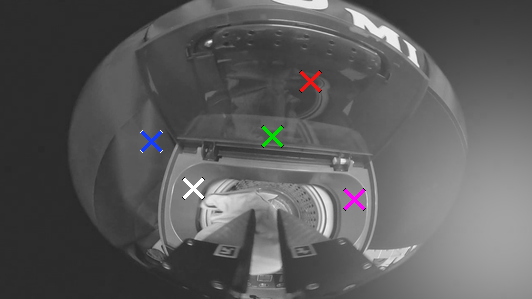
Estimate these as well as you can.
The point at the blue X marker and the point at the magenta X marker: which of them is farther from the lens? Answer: The point at the blue X marker sits farther back.
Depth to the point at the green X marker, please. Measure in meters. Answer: About 0.210 metres from the camera.
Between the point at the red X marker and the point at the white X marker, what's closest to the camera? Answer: The point at the red X marker is in front.
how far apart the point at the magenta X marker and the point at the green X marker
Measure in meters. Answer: ~0.199 metres
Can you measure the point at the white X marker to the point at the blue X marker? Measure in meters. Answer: ~0.501 metres
